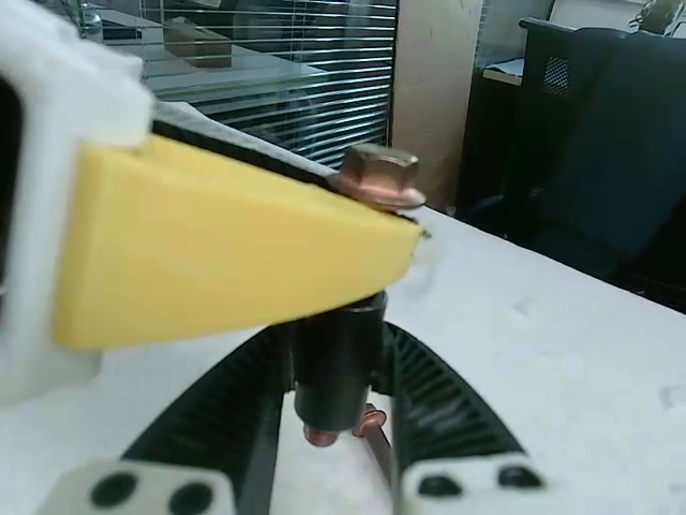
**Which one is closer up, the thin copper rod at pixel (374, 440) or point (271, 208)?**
Point (271, 208)

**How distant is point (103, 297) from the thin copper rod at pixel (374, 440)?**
8.1 inches

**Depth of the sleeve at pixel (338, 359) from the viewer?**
4.7 inches

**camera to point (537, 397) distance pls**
11.5 inches

